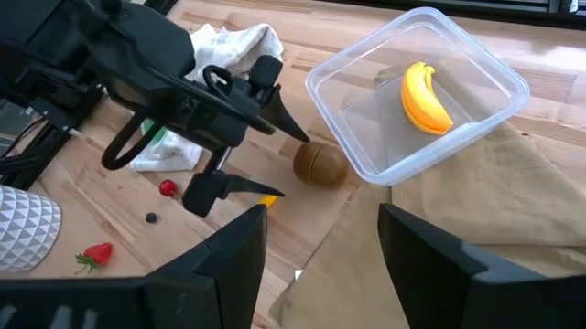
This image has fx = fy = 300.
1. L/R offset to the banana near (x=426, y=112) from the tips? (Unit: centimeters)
Measured left/right from the fingertips, the banana near (x=426, y=112) sits 12.9 cm to the right.
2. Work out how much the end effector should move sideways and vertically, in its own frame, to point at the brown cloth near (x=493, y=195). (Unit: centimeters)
The in-plane displacement from the gripper axis to the brown cloth near (x=493, y=195) amounts to 18.8 cm to the right and 7.9 cm down.
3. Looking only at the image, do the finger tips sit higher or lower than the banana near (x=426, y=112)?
In the image, the finger tips appear lower than the banana near (x=426, y=112).
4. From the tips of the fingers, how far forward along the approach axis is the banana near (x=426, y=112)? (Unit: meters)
Only counting the approach direction, the banana near (x=426, y=112) is forward of the fingertip plane by 0.229 m.
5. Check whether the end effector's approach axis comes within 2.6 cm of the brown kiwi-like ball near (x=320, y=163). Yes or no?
no
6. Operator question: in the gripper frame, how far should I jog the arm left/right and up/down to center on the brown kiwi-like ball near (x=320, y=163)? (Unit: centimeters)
In the end effector's frame, pointing the fingers straight at the brown kiwi-like ball near (x=320, y=163) calls for a shift of 1.5 cm to the right and 6.2 cm down.
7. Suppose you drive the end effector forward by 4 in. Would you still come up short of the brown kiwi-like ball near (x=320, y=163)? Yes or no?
yes
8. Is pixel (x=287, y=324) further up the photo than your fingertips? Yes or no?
No.
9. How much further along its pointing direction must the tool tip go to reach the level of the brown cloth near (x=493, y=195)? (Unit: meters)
Measured along the approach axis, the fingertips are short of the brown cloth near (x=493, y=195) by 0.177 m.
